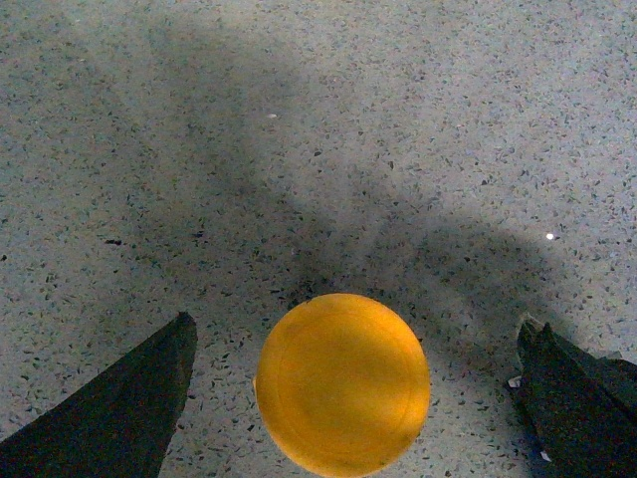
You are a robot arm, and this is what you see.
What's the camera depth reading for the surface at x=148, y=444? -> about 7.9 centimeters
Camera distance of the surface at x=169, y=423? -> about 8.7 centimeters
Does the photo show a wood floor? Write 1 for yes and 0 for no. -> 0
